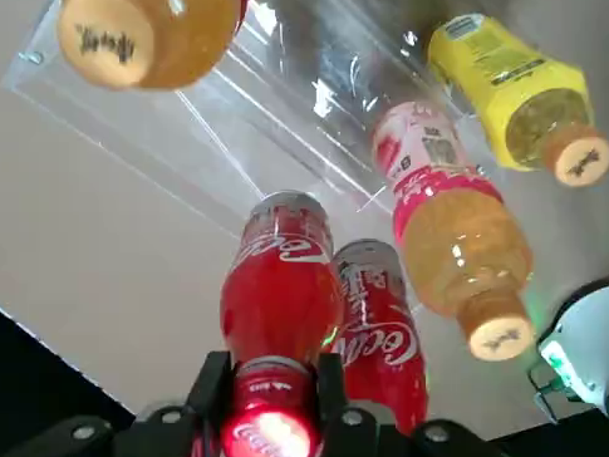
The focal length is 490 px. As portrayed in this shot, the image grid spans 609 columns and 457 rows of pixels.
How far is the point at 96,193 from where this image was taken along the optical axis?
51.7cm

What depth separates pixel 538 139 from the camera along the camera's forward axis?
0.27 meters

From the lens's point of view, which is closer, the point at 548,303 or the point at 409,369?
the point at 409,369

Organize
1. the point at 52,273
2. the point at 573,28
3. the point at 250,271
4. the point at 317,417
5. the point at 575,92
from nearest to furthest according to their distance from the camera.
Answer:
1. the point at 317,417
2. the point at 250,271
3. the point at 575,92
4. the point at 573,28
5. the point at 52,273

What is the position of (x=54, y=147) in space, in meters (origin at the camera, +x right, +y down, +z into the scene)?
(-0.252, -0.082, 0.485)

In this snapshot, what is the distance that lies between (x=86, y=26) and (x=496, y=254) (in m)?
0.20

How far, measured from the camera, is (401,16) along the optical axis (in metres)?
0.41

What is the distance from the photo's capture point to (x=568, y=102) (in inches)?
10.66

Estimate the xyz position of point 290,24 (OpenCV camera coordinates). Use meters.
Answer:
(-0.012, -0.177, 0.418)

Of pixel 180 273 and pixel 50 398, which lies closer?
pixel 180 273

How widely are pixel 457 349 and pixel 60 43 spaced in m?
0.63

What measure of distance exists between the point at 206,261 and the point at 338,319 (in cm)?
41.4

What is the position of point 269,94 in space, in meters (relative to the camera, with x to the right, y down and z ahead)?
(-0.033, -0.125, 0.454)

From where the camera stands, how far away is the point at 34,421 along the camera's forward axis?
23.86 inches

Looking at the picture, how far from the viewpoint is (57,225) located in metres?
0.54

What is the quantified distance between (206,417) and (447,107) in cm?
40.9

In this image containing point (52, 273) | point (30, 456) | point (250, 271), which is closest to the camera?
point (30, 456)

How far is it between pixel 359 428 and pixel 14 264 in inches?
23.17

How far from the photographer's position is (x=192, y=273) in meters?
0.58

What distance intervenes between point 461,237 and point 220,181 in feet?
1.03

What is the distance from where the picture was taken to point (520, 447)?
77.6 centimetres

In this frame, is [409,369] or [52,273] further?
[52,273]

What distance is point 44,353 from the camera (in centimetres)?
65.0
